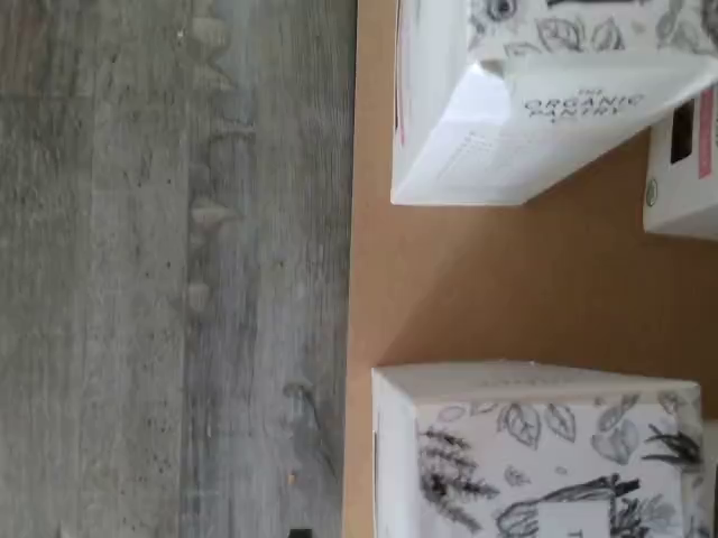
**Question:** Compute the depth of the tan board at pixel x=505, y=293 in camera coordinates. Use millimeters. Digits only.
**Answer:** 332

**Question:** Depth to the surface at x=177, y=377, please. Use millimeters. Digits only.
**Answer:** 389

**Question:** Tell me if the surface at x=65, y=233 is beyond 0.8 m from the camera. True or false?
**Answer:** false

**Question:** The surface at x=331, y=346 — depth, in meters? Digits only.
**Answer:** 0.398

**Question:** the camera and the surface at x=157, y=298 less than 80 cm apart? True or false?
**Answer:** true

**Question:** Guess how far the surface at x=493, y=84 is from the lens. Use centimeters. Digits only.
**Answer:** 16.2

